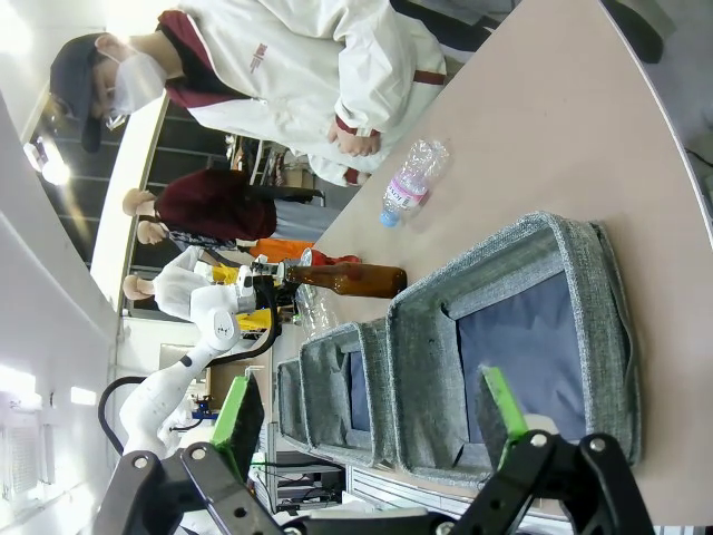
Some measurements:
the point at [344, 69] distance from viewpoint: 25.3 inches
deeper of the point at [640, 94] and the point at [143, 137]: the point at [143, 137]
further back: the point at [147, 174] or the point at [504, 120]: the point at [147, 174]
